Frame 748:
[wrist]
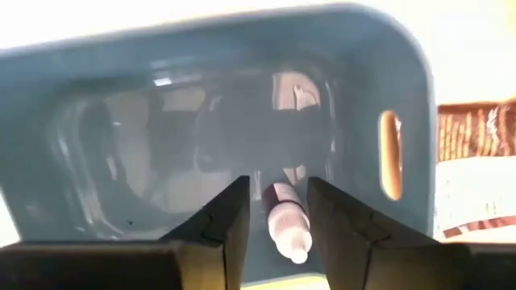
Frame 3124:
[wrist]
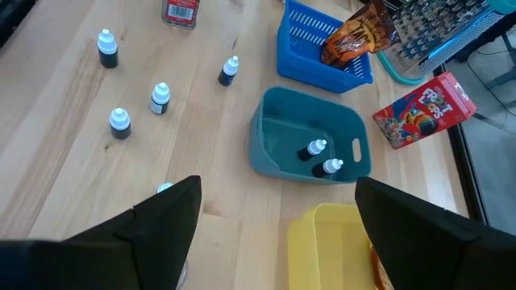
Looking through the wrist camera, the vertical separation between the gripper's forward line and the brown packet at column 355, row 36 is 7 cm up.
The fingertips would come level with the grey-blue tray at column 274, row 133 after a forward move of 25 cm.
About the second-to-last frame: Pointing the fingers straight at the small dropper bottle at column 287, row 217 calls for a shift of 0 cm right and 1 cm down.
